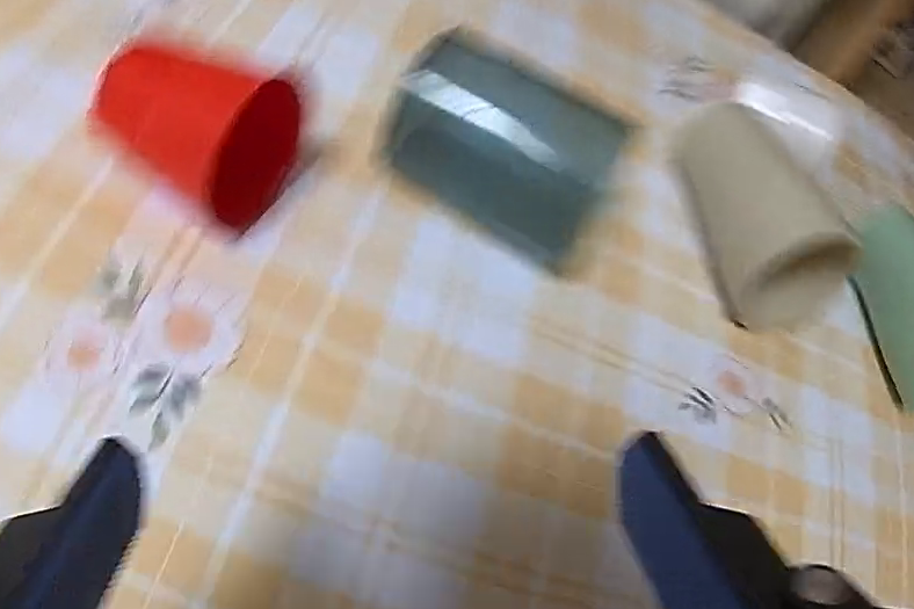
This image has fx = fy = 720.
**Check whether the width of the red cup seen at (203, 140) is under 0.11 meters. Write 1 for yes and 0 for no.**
1

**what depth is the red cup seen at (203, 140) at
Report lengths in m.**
0.234

